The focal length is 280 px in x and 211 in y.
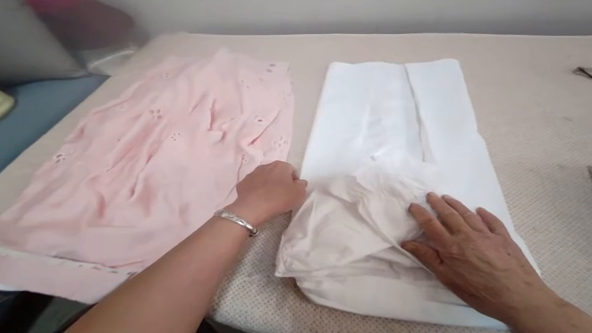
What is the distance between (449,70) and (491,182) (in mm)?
320

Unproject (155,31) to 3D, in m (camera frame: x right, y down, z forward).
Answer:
(-0.387, -0.497, 0.745)

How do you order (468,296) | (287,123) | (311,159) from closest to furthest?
(468,296) < (311,159) < (287,123)

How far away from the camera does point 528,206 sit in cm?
39.0

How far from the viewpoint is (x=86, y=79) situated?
681 mm

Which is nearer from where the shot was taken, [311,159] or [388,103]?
[311,159]

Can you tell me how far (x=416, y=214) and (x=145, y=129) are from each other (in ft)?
1.536

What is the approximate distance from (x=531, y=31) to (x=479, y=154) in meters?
0.520

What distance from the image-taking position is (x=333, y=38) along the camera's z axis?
25.69 inches

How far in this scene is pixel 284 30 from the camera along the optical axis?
726mm

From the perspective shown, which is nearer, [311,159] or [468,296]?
[468,296]

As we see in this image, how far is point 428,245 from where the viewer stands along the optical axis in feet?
1.127

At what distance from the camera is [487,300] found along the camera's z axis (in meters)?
0.287

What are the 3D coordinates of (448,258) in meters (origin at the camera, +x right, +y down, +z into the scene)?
(0.164, 0.131, 0.316)

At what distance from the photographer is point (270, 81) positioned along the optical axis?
571 millimetres

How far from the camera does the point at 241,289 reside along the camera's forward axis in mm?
359

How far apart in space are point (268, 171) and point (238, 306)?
0.215m

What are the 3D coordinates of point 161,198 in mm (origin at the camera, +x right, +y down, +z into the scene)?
(-201, 63, 426)

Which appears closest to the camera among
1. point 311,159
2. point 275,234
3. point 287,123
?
point 275,234

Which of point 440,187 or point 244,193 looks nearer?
point 244,193

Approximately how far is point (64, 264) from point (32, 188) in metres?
0.189

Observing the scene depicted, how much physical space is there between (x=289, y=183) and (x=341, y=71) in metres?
0.391

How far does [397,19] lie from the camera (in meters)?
0.672
